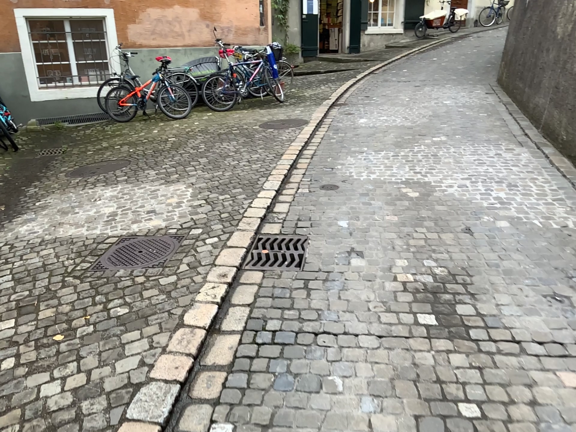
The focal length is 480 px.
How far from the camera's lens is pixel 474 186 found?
13.6 feet

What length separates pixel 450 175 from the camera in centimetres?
444

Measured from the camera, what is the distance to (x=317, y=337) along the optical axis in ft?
7.60

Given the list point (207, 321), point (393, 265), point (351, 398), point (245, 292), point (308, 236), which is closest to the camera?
point (351, 398)

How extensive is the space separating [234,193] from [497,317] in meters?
2.44

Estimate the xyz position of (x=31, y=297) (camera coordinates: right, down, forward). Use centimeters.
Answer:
(-147, 47, 279)

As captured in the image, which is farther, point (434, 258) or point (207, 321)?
point (434, 258)

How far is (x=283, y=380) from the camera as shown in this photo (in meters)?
2.05

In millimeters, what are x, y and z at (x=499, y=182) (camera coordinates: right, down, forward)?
(1914, -301, 4223)

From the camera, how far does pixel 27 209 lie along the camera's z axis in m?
4.38

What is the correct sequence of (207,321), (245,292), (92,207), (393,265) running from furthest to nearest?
(92,207)
(393,265)
(245,292)
(207,321)

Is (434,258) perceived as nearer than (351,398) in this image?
No

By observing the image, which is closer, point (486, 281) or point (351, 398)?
point (351, 398)

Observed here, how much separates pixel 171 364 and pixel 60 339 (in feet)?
2.16

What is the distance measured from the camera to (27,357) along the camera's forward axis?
2238mm

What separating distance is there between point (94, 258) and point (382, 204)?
2.21m

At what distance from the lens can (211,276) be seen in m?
2.81

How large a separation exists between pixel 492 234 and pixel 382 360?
159 cm

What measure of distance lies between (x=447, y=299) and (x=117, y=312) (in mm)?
1777

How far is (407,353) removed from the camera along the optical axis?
219 cm

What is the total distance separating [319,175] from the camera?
457 cm

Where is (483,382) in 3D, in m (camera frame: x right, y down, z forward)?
(0.84, 0.69, 1.99)

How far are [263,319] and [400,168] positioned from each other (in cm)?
274
